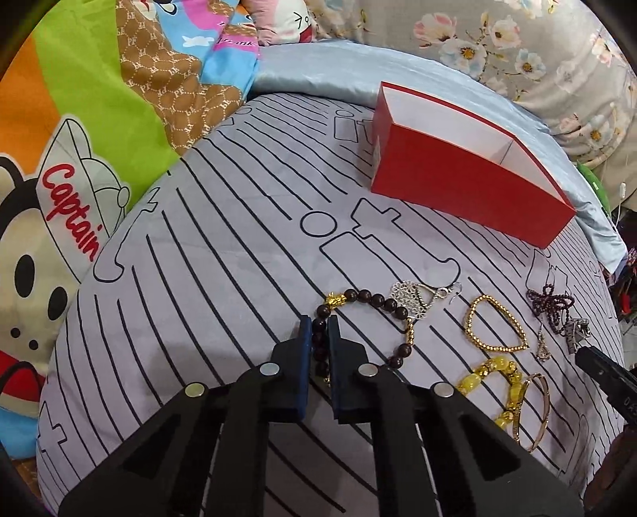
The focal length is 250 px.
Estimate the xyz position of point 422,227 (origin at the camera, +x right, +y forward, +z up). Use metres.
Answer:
(0.084, 0.185, 0.025)

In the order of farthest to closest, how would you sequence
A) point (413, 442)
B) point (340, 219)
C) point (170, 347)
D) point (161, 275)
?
point (340, 219) > point (161, 275) > point (170, 347) > point (413, 442)

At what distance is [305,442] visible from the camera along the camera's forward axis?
0.09 meters

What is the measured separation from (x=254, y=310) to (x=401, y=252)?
0.348ft

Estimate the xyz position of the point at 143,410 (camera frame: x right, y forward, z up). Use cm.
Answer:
(-9.3, 8.6, -8.1)

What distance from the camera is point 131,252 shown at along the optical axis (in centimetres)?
13.8

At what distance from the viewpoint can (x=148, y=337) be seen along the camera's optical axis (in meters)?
0.11

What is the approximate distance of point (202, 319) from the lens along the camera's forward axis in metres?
0.12

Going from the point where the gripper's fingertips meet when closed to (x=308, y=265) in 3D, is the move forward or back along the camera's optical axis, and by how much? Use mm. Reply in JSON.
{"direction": "forward", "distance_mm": 21}

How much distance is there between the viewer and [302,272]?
14.8 cm

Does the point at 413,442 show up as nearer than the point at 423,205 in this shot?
Yes

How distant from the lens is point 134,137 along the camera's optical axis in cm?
16.3

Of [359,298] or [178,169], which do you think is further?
[178,169]

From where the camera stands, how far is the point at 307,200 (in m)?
0.18

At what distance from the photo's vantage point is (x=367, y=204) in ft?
0.63

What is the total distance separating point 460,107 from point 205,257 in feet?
1.19

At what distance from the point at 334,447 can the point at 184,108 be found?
416 millimetres

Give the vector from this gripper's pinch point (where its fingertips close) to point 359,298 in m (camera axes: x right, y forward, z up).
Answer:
(0.024, 0.010, 0.011)

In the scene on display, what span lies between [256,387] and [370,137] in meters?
0.29

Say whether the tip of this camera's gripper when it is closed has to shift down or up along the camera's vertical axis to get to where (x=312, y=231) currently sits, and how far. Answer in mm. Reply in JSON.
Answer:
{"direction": "up", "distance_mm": 54}

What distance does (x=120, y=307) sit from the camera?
0.12 meters

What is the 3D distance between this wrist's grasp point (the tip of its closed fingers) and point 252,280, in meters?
0.05

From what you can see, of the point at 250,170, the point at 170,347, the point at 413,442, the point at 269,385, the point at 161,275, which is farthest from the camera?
the point at 250,170

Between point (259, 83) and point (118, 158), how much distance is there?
0.921 ft

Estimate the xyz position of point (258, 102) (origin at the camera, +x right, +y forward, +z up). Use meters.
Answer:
(-0.092, 0.309, 0.237)

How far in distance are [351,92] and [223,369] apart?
39.0 centimetres

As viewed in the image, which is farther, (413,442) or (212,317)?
(212,317)
